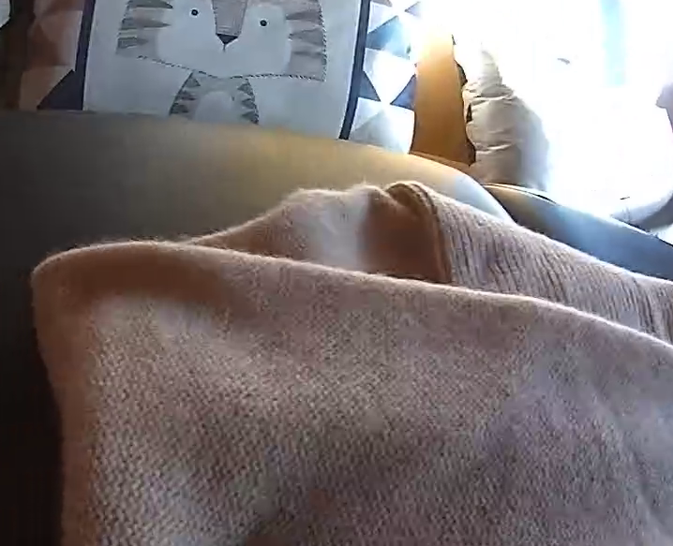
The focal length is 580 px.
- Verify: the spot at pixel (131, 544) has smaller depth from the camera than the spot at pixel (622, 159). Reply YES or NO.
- YES
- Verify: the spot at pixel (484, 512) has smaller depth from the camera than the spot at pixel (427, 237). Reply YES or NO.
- YES
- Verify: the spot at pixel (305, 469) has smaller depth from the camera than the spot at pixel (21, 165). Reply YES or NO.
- YES
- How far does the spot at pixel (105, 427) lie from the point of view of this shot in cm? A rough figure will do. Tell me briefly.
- Around 11 cm.
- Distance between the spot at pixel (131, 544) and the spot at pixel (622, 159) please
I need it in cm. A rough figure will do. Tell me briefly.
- About 96 cm.
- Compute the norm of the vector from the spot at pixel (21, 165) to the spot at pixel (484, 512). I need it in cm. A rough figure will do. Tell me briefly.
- approx 24 cm
